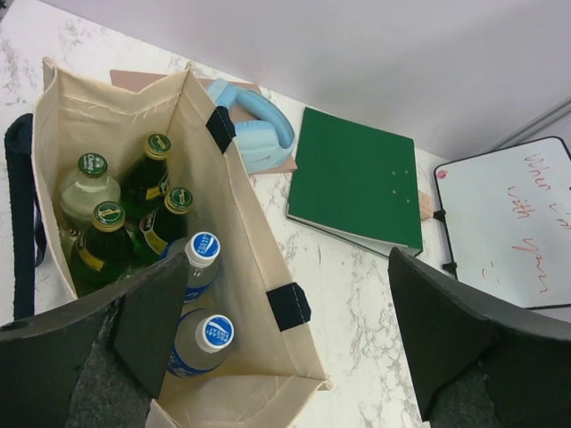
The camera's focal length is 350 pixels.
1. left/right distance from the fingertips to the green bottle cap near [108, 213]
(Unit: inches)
Left 6.6 inches
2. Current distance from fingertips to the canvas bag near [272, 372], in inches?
~8.8 inches
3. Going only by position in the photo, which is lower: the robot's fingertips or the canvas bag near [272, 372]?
The canvas bag near [272, 372]
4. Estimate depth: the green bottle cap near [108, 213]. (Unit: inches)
~12.8 inches
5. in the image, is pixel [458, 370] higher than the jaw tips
No
